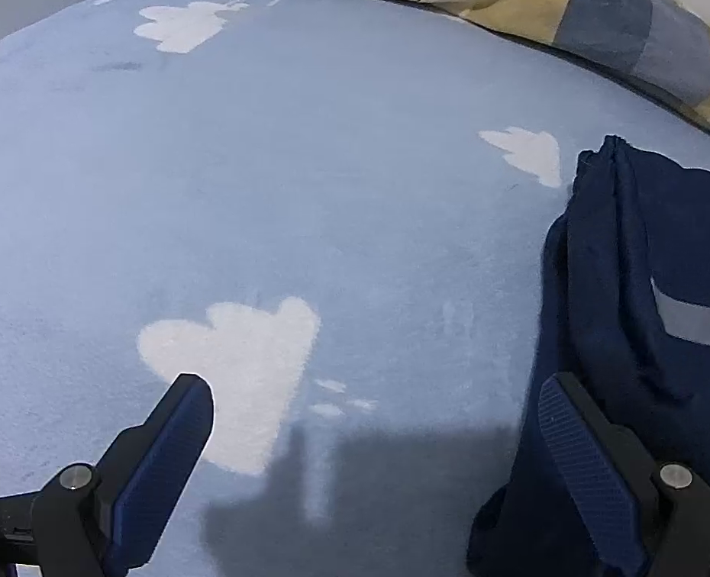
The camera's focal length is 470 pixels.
Q1. Please report the distance between the lens and pixel (268, 251). No need to be exact.
A1. 25 centimeters

Q2. Compute the depth of pixel (348, 553) in camera coordinates. No need to be exact.
A2. 17 centimeters

Q3. Hey, which is nearer the camera, pixel (533, 134) or pixel (282, 485)?
A3. pixel (282, 485)

Q4. From this vantage point, how far off is pixel (402, 217)? No need to be exact.
A4. 29 centimeters

Q5. How far off is pixel (495, 401) from whoever took this picture? No need to be exact.
A5. 22 centimeters

